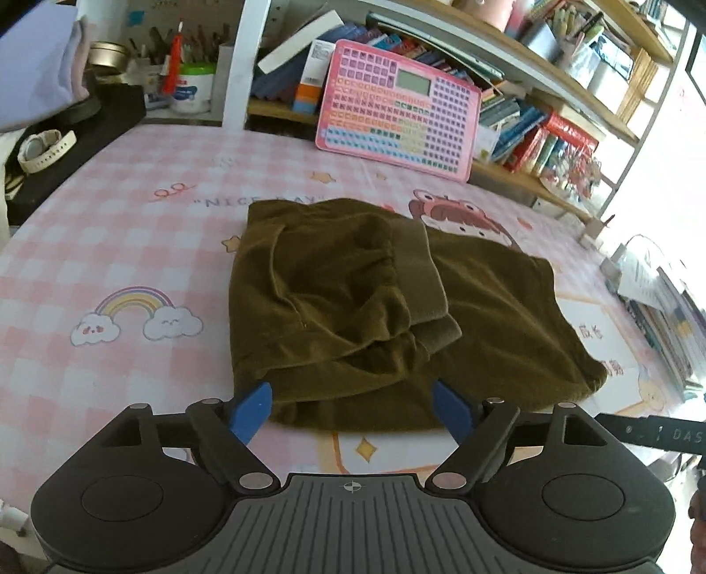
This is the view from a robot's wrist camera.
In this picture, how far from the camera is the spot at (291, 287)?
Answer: 21.1 cm
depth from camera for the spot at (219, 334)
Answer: 21.7 cm
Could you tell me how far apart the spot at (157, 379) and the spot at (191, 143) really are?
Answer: 39.9 cm
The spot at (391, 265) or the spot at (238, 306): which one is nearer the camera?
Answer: The spot at (238, 306)
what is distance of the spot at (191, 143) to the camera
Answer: 41.7 cm
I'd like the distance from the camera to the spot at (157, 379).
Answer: 17.8 cm
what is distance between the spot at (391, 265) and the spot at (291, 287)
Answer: 7.5 cm
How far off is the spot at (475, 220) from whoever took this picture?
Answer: 48.6 cm
